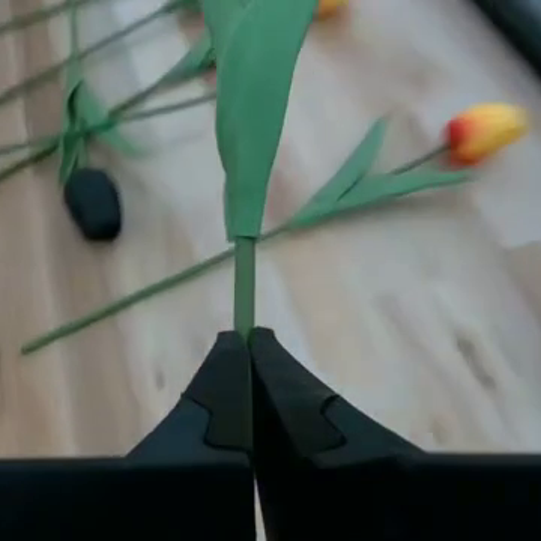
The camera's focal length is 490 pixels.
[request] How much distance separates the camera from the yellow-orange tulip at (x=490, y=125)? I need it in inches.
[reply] Roughly 11.4 in from the viewpoint.
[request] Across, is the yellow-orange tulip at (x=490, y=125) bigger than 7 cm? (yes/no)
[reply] No
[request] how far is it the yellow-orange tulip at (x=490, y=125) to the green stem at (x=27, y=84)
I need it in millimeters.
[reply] My estimate is 321 mm.
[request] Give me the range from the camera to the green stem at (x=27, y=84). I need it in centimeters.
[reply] The camera is 37.0 cm from the green stem at (x=27, y=84).
